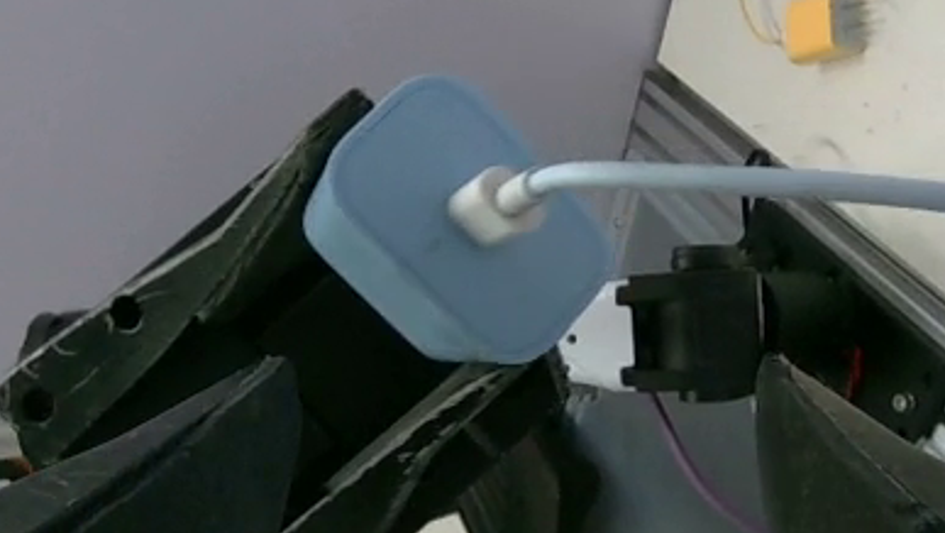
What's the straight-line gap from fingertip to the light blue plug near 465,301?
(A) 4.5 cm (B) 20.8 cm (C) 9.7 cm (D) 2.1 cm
(D)
